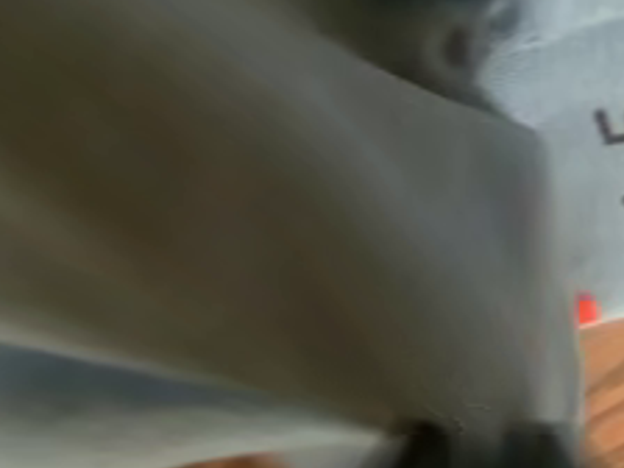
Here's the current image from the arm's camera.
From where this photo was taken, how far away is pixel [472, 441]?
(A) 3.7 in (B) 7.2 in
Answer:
A
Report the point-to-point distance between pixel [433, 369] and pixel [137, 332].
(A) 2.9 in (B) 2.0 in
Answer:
B
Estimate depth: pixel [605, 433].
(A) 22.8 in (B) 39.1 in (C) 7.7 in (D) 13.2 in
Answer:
C
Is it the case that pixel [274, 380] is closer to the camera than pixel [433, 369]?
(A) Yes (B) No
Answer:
B
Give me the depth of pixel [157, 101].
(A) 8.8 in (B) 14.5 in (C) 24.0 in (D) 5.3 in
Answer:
D
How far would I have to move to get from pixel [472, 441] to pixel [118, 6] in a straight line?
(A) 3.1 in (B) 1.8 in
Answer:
A
